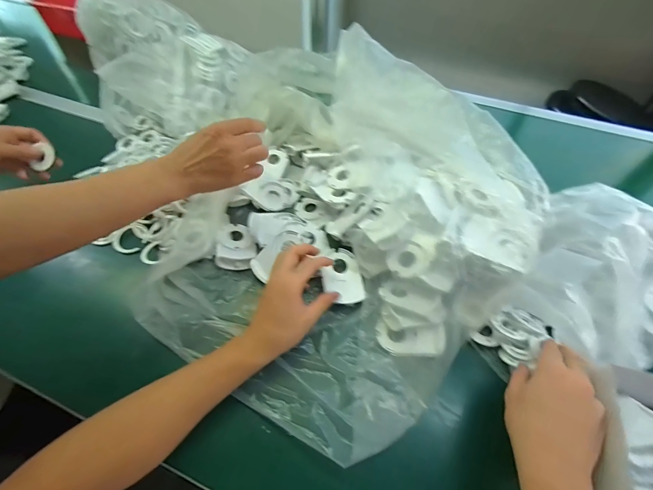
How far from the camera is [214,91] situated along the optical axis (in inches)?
25.15

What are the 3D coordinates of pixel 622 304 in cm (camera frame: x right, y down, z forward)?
(33.6, 6.8, 34.8)

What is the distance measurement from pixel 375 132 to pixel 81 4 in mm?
700

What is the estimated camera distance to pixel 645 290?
0.365 metres

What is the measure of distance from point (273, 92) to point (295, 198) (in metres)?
0.232

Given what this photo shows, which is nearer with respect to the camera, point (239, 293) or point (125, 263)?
point (239, 293)

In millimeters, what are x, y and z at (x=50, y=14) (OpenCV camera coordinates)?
(-876, -733, 972)

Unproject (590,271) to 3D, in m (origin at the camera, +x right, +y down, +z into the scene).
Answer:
(0.303, 0.030, 0.350)

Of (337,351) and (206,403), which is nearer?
(206,403)

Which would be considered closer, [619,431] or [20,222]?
[20,222]

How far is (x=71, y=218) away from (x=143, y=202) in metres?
0.064

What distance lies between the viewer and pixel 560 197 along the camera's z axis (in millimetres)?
454

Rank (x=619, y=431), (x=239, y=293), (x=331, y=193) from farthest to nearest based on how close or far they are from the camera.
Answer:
(x=331, y=193), (x=239, y=293), (x=619, y=431)

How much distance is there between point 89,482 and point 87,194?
252 millimetres

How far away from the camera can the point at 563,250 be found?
1.206 feet

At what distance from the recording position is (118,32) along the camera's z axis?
0.688m

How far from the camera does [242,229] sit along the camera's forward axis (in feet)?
1.660

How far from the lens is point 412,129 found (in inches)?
20.20

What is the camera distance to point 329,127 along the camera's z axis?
0.503m

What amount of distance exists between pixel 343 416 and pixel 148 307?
28.1cm

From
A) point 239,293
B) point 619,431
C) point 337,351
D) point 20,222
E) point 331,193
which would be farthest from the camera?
point 331,193

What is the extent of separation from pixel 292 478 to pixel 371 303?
0.238 metres

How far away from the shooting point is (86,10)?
65.7 centimetres
